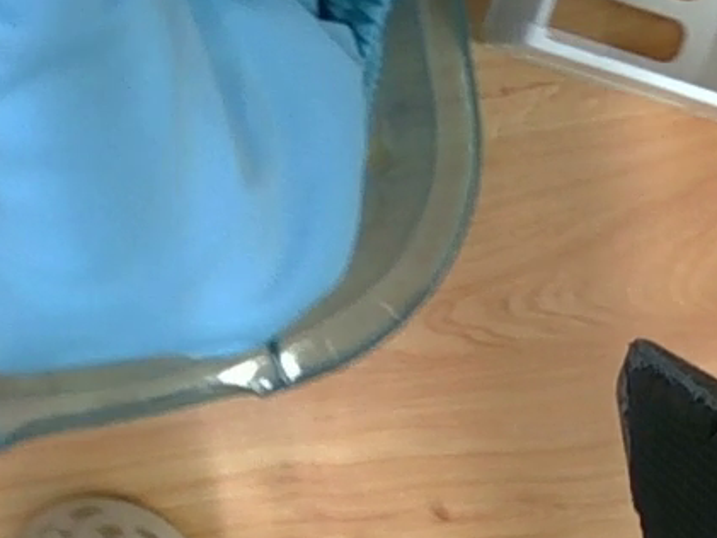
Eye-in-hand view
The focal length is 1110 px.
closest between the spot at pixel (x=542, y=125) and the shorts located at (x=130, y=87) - the shorts located at (x=130, y=87)
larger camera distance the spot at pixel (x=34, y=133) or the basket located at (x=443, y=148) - the basket located at (x=443, y=148)
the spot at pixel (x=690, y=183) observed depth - 42.8 centimeters
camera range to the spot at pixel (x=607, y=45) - 40.9 centimeters
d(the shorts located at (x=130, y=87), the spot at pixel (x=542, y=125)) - 20.5 centimeters
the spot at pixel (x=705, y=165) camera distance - 42.7 centimeters
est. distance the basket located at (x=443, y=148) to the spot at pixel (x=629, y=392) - 19.3 centimeters
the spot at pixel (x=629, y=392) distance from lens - 15.1 centimeters
